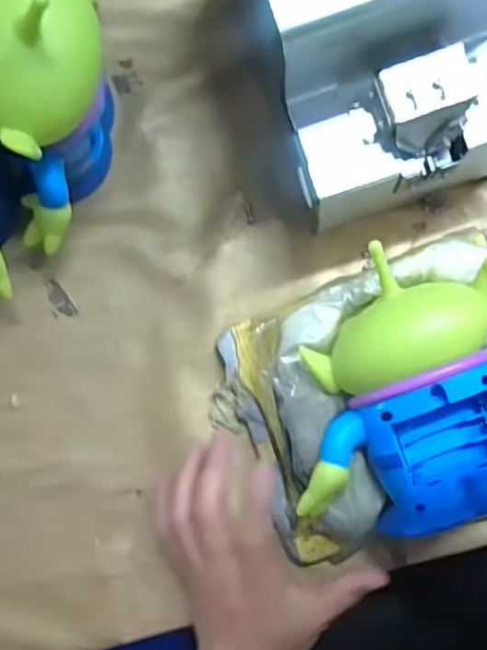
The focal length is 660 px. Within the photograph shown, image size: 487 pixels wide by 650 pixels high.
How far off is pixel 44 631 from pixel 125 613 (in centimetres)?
5.4

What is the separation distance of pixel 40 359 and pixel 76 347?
2.4cm

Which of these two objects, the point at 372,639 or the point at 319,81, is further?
the point at 372,639

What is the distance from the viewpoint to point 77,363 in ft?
1.415

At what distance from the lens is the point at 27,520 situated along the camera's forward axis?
42.1 centimetres

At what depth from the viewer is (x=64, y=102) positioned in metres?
0.349

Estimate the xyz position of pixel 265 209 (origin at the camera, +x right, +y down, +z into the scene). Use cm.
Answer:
(1.5, -7.3, 42.7)

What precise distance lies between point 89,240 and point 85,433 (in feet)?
0.407

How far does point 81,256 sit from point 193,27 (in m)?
0.170

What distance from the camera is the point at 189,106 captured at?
1.458ft

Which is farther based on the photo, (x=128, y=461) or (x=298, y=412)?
(x=128, y=461)

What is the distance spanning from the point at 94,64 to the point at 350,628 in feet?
1.477

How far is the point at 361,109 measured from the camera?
1.160 ft

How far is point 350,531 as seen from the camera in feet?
1.223

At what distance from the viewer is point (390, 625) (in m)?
0.518

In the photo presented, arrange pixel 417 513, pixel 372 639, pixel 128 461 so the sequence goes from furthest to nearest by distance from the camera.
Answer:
1. pixel 372 639
2. pixel 128 461
3. pixel 417 513

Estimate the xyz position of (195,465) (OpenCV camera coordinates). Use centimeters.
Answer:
(-2.6, 7.9, 35.9)

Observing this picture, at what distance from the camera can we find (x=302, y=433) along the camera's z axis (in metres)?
0.357

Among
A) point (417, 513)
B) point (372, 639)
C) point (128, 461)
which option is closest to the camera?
point (417, 513)

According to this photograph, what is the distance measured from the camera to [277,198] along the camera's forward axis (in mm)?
425

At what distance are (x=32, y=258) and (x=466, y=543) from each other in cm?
33.1

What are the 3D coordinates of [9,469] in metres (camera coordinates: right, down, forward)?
(-0.149, 0.094, 0.425)

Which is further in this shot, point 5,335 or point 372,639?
point 372,639
